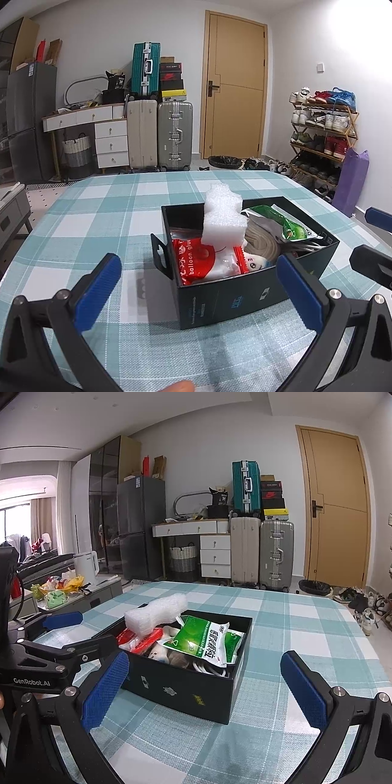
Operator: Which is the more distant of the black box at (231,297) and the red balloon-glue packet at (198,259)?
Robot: red balloon-glue packet
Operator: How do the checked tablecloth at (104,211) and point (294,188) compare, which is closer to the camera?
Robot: checked tablecloth at (104,211)
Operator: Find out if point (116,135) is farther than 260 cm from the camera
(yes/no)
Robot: No.
